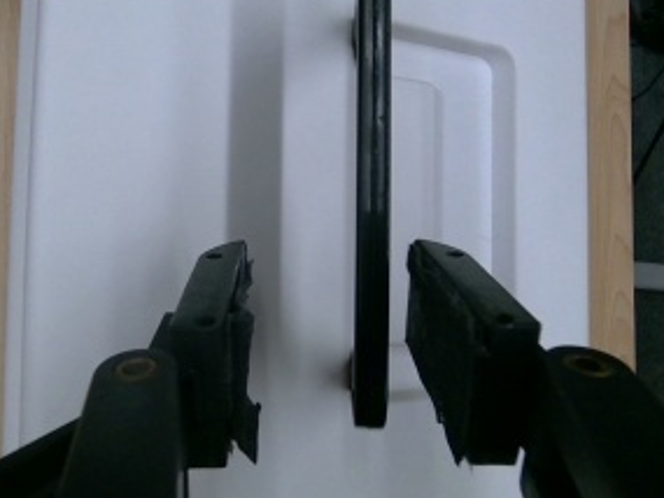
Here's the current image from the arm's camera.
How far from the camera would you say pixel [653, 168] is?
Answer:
Around 1339 mm
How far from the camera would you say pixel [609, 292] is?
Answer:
Around 394 mm
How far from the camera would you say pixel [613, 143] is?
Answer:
Around 402 mm
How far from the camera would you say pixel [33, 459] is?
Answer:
Around 58 mm
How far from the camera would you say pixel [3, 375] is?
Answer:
Around 226 mm
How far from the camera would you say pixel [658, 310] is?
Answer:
Around 1340 mm
